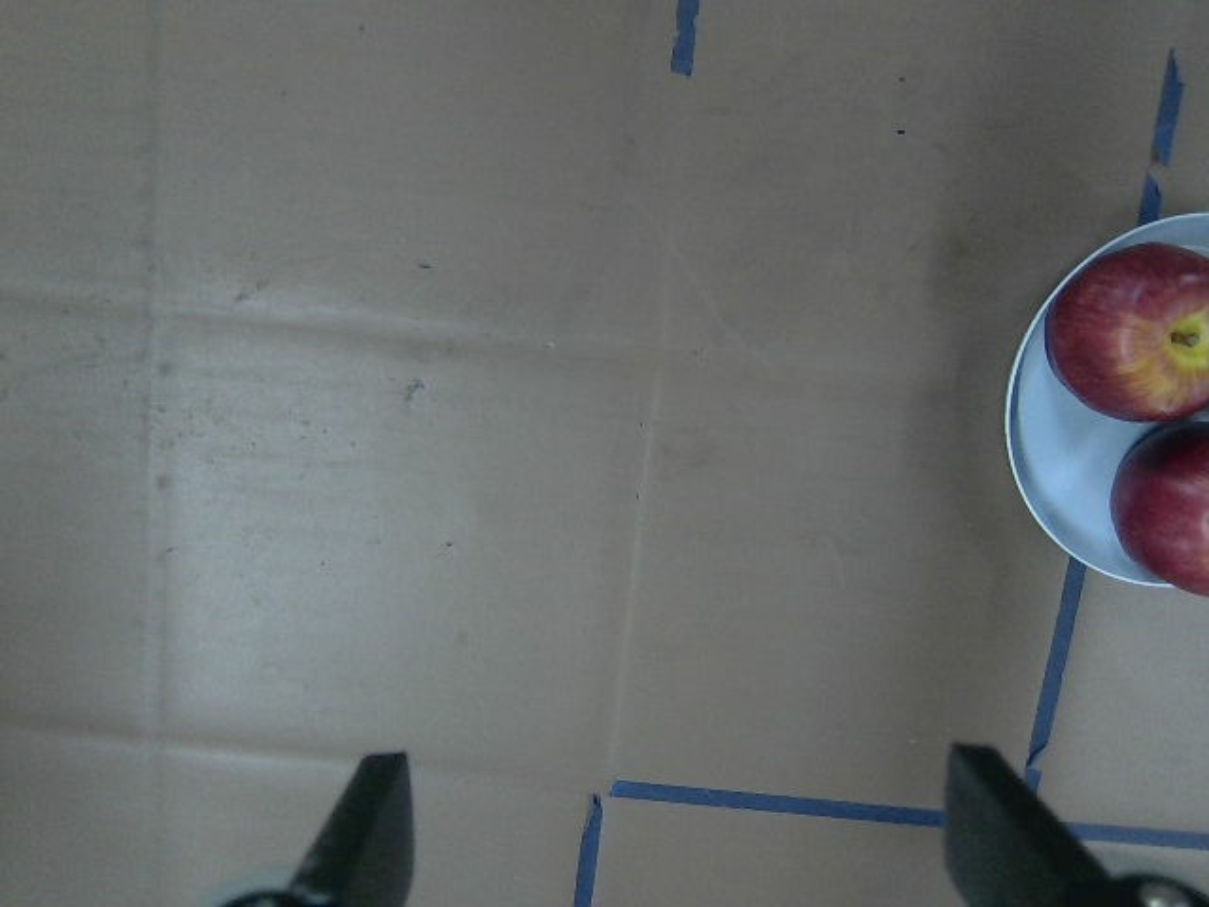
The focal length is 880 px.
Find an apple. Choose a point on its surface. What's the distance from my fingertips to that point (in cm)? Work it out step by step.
Where the fingertips would meet: at (672, 769), depth ≈ 16.0 cm
Apple: at (1126, 325), depth ≈ 37.3 cm
Forward = object depth - fingertip depth = 37.3 - 16.0 = 21.3 cm
Right of the fingertips ≈ 20.9 cm
Down from the fingertips ≈ -11.2 cm
Straight-line distance = sqrt(forward^2 + right^2 + down^2) = sqrt(21.3^2 + 20.9^2 + (-11.2)^2) = 31.9 cm
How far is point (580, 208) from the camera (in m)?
0.43
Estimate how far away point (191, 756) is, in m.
0.47
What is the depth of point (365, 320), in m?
0.44
